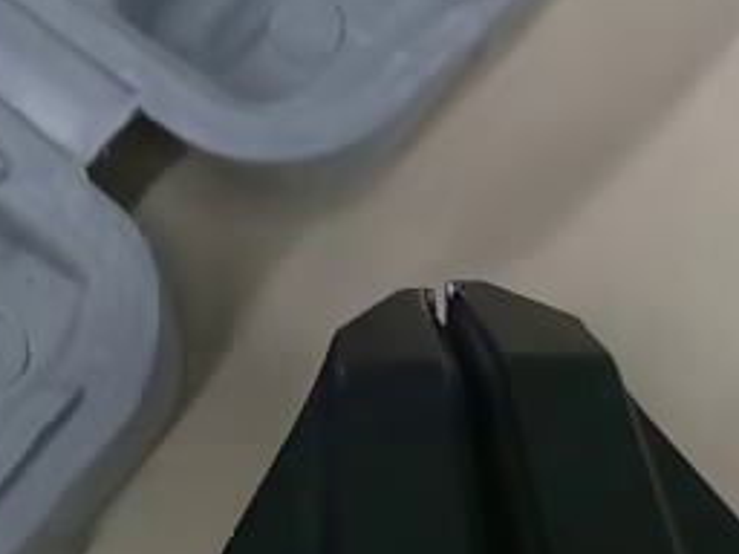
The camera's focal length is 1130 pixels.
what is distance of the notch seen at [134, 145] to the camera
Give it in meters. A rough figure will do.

approximately 0.11 m

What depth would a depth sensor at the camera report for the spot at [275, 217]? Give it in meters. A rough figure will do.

approximately 0.12 m

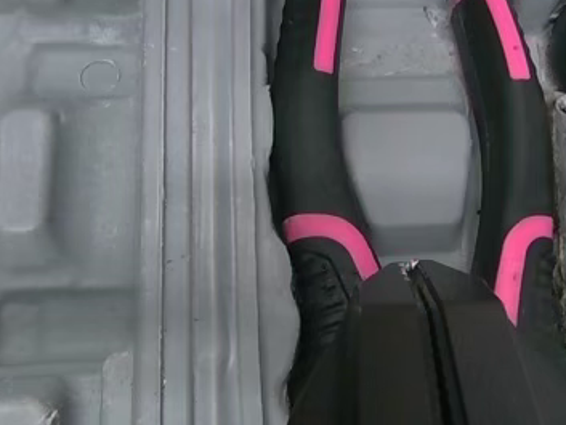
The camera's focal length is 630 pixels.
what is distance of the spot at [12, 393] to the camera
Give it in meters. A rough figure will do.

approximately 0.11 m

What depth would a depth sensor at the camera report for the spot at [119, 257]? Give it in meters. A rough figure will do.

approximately 0.12 m

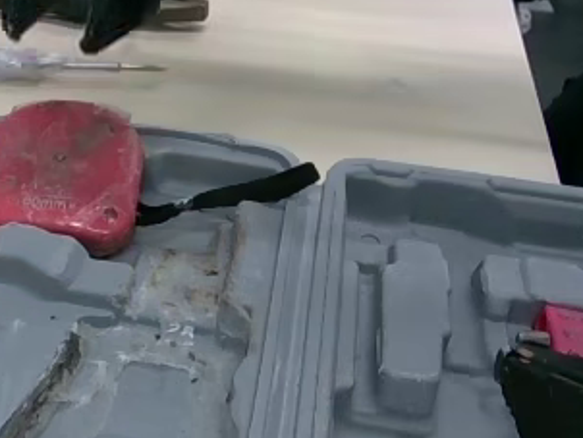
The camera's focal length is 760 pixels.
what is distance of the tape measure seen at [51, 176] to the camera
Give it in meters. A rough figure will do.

approximately 0.26 m

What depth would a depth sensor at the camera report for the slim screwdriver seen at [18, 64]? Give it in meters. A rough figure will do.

approximately 0.36 m

